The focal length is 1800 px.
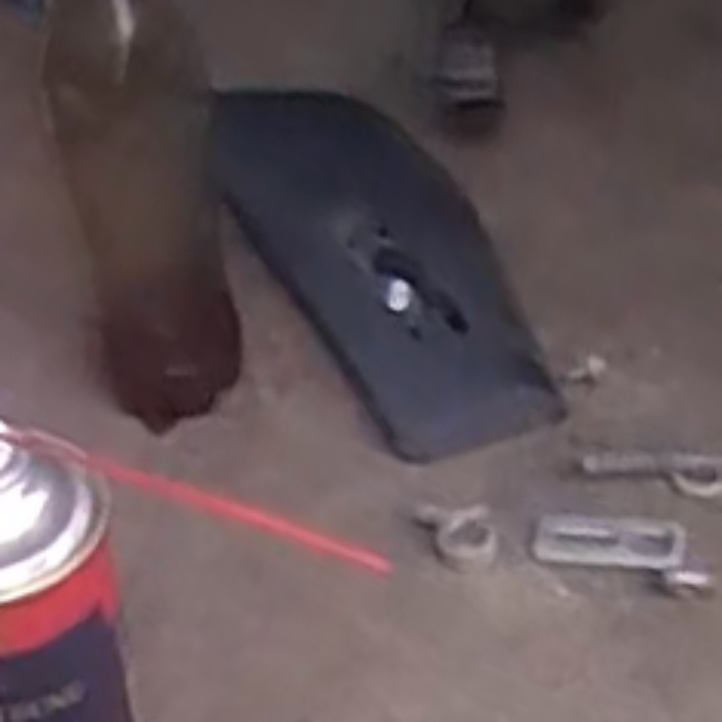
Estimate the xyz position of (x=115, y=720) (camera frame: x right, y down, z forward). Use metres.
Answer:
(-0.073, 0.107, 0.532)

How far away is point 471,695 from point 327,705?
5.7cm

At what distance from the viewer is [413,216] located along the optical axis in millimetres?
909

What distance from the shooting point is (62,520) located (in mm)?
483

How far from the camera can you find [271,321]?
92.5 centimetres

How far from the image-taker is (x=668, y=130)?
106.0cm

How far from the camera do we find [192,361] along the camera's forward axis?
83.0 cm

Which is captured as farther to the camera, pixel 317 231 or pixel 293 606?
pixel 317 231

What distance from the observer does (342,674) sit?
2.337 feet

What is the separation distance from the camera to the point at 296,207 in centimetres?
96.3

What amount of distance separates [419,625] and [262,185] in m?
0.341

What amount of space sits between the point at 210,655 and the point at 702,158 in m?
0.460

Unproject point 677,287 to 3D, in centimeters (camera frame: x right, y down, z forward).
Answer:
(16.7, -3.9, 95.5)

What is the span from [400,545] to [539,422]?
0.094 m

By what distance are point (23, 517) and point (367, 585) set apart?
10.88 inches

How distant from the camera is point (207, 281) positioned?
32.84 inches

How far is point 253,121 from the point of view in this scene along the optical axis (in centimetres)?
104.9

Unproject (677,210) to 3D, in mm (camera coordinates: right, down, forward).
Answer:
(181, -85, 1037)

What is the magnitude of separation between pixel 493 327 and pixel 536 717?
23.1 cm
